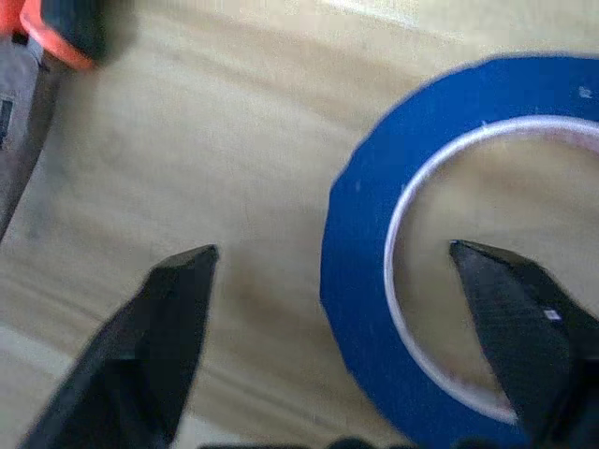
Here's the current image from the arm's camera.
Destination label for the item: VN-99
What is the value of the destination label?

The destination label is VN-99.

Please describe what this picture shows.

A roll of blue tape lies on a wooden surface between two dark gripper fingers, with part of a metal tool with red and black handles visible in the upper left corner.

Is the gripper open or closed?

It is open.

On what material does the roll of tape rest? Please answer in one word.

Wood

What is the distance between the blue tape seen at (360, 271) and the surface at (524, 238), measured point to point? Round it.

2 in

